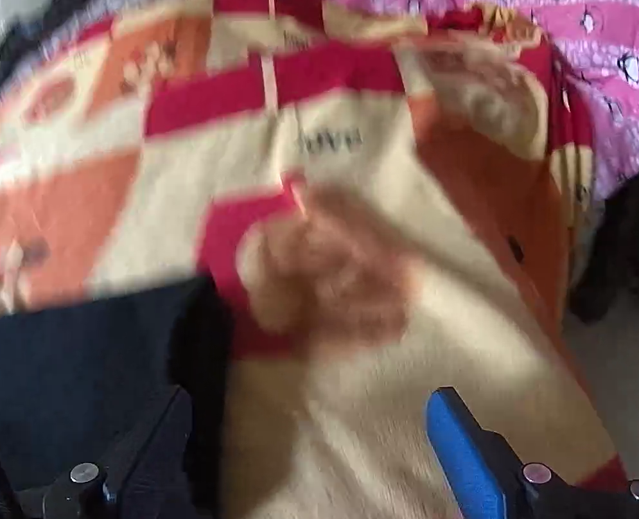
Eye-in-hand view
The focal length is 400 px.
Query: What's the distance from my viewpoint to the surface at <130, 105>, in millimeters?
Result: I'd estimate 376 millimeters.
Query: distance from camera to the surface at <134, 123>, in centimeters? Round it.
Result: Maybe 36 centimeters.
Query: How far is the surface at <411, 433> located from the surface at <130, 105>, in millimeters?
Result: Just about 415 millimeters.
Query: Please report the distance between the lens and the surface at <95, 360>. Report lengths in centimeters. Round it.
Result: It's roughly 15 centimeters from the lens.
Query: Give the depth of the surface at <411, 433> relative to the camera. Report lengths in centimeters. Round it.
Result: It's about 13 centimeters away.
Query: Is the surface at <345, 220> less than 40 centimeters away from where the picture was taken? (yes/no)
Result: yes
